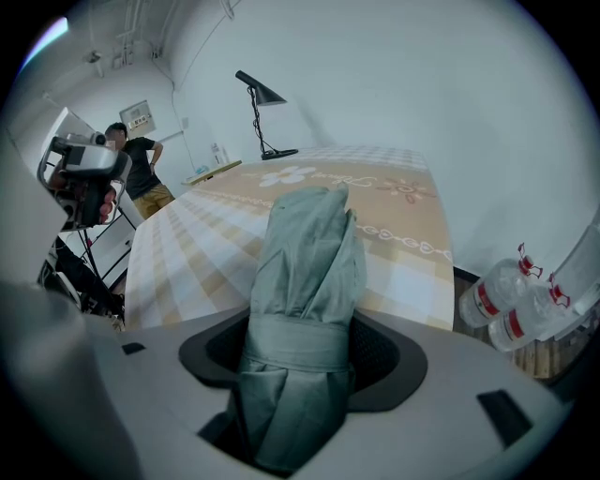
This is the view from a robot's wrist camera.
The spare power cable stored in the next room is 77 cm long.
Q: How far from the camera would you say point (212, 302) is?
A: 13.7 cm
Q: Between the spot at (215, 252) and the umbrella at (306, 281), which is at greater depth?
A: The spot at (215, 252)
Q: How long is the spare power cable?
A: 77 cm
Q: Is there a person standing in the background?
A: Yes, there is.
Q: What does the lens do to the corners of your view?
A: The corners are dark because the wide fisheye lens gives a rounded view.
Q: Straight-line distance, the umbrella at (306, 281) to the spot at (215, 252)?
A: 18.6 cm
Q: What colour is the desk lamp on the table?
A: Black
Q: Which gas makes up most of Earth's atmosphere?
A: Nitrogen
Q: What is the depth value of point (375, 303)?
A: 10.6 cm
